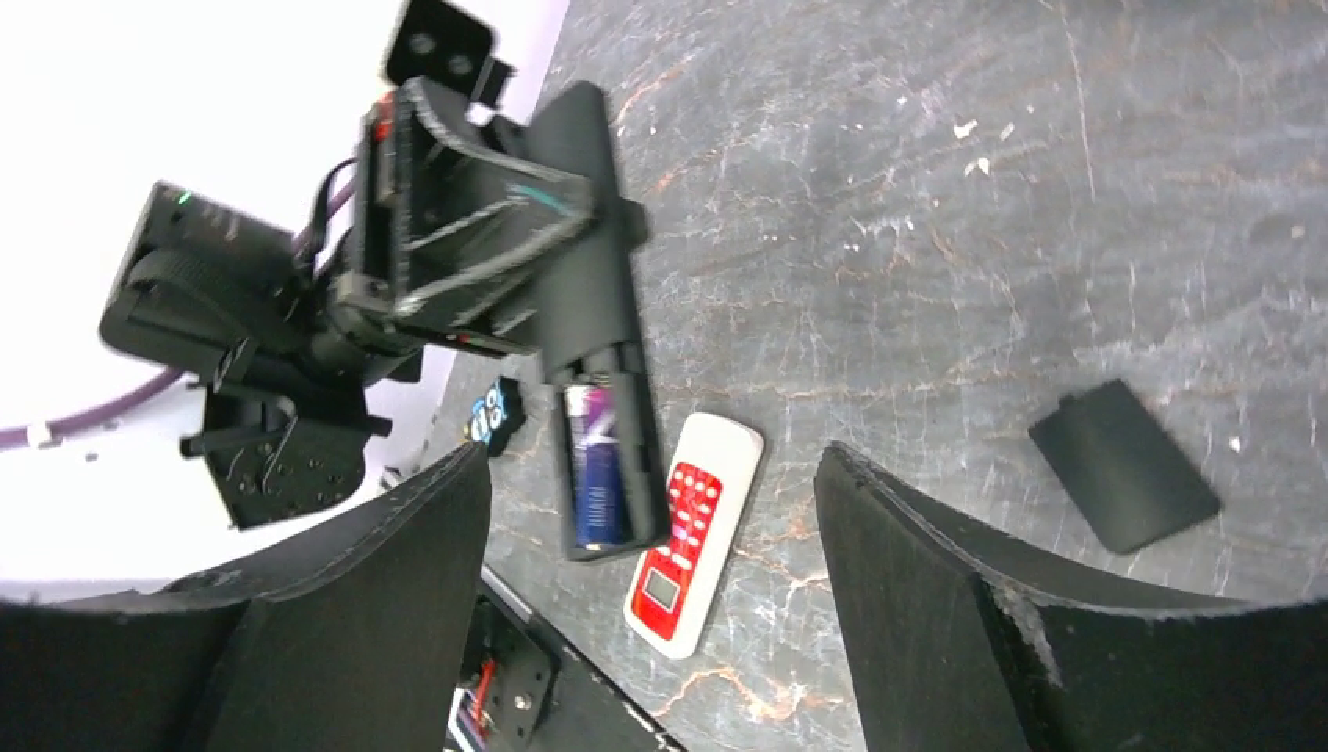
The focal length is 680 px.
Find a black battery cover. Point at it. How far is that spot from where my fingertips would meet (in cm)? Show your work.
Where the fingertips would meet: at (653, 454), depth ~ 15.0 cm
Black battery cover: at (1123, 464), depth ~ 24.5 cm
Ahead = object depth - fingertip depth = 24.5 - 15.0 = 9.5 cm
Right of the fingertips ~ 17.0 cm
Down from the fingertips ~ 1.5 cm
Straight-line distance = sqrt(ahead**2 + right**2 + down**2) = sqrt(9.5**2 + 17.0**2 + 1.5**2) = 19.5 cm
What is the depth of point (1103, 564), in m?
0.247
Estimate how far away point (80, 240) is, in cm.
56.9
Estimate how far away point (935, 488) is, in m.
0.300
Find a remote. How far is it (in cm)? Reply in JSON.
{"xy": [592, 300], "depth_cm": 19.6}
